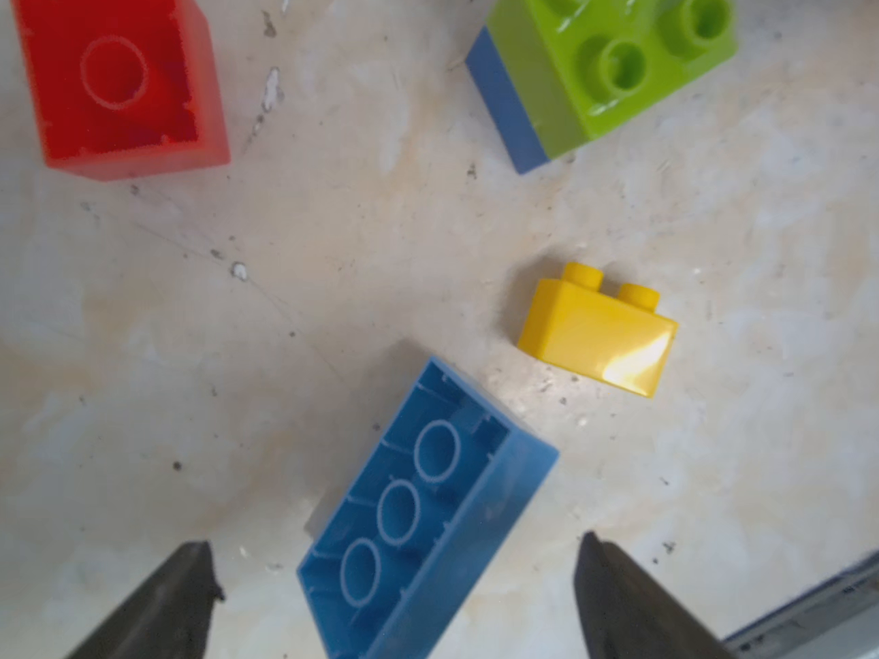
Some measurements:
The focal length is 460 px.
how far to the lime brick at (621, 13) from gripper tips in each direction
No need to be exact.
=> right: 4 cm / up: 9 cm / forward: 3 cm
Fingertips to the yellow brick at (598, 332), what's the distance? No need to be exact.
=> 7 cm
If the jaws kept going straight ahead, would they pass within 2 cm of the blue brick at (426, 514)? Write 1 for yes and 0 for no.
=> 1
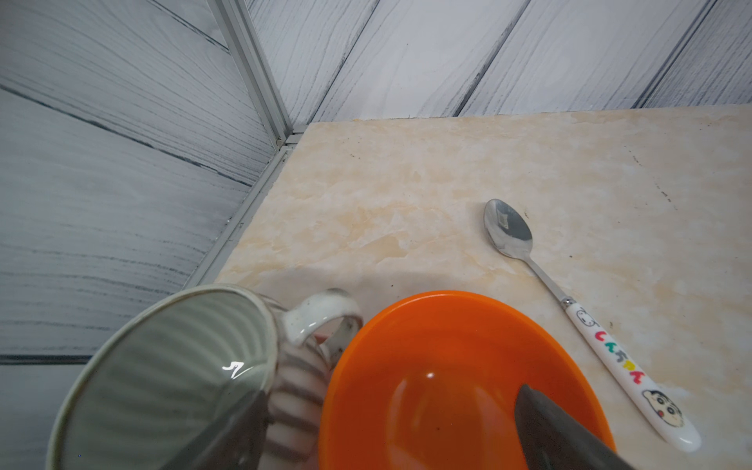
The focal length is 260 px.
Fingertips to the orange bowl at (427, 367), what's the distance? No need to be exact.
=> 7 cm
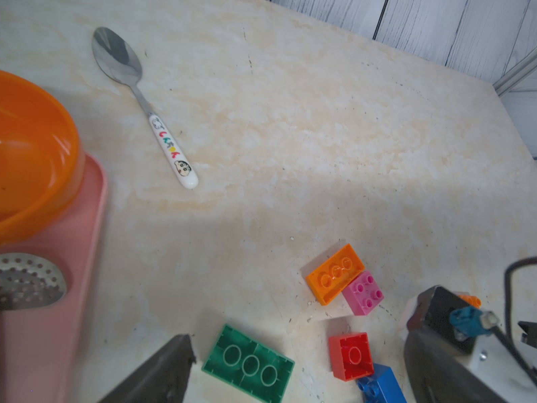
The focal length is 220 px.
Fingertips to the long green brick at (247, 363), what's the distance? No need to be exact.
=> 11 cm
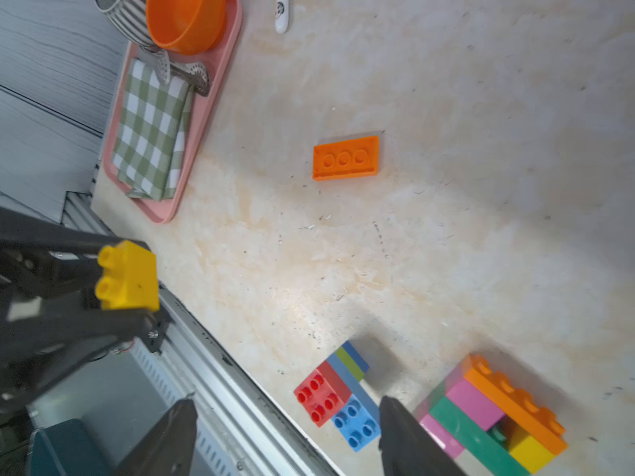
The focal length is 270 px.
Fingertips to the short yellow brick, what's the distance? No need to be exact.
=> 9 cm
